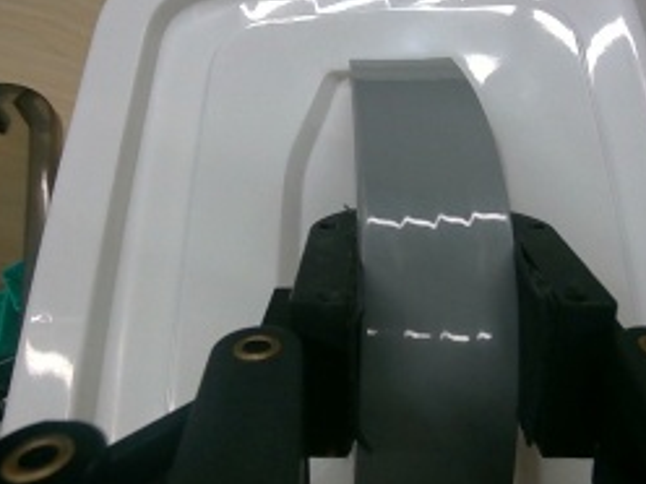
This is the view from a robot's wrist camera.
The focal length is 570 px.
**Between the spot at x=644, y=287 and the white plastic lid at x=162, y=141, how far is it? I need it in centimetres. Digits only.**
12.8

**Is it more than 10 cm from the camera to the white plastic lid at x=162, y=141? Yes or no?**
Yes

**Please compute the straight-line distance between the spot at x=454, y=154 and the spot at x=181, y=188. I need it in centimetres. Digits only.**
8.5

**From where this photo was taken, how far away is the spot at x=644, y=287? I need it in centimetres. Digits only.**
10.9

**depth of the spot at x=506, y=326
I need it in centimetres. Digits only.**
8.1

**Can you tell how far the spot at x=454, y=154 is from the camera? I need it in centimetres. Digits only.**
9.1

